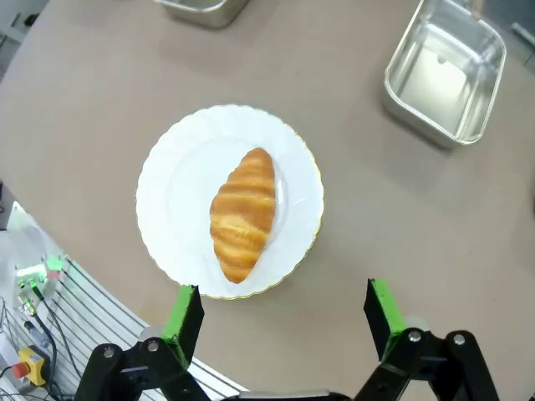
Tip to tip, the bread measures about 13.2 centimeters.
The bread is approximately 6.7 centimeters in width.
